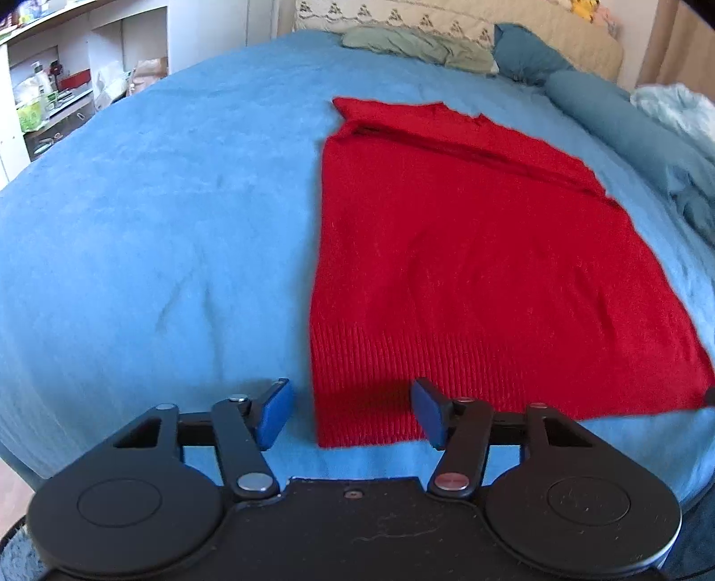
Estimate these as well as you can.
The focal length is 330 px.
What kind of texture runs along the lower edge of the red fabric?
Ribbed
How far from the camera would you say the blue bed cover at (x=156, y=223) is?
211 millimeters.
How far off is the point at (x=417, y=27) from whoever took this picture?
1151 millimeters.
Now determine: the red knitted garment at (x=469, y=267) or the green pillow at (x=415, y=45), which is farther from the camera?
The green pillow.
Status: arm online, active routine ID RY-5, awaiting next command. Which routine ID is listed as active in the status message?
The active routine ID is RY-5.
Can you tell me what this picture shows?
A black gripper with blue fingertips is held over a bed with a blue cover, where a red knitted garment is laid out flat, with pillows and a cluttered shelf in the background.
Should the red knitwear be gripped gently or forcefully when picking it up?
Gently
What's the z-distance of the point at (x=468, y=208) from the camera?
286 millimeters.
